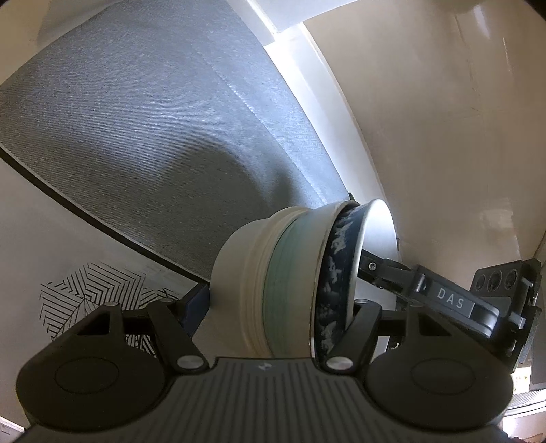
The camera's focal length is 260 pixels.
Can you tell how far point <325, 117> is from the camera (m)? Digits only.
0.362
Can you tell how far point <244, 35> is from the camera (m)? Digits only.
0.201
Can you tell how far point <470, 228> is from the camera (m)? Digits only.
0.619
Can you tell how far point <474, 246> is from the camera (m)? Digits only.
0.675
Can you tell how far point <328, 175> is from the camera (m)? Digits only.
0.340
Can you tell how far point <123, 66> is from the camera (m)? Digits only.
0.113
Tell me the distance between the camera and point <296, 150>. Report lengths in m. Digits only.
0.269
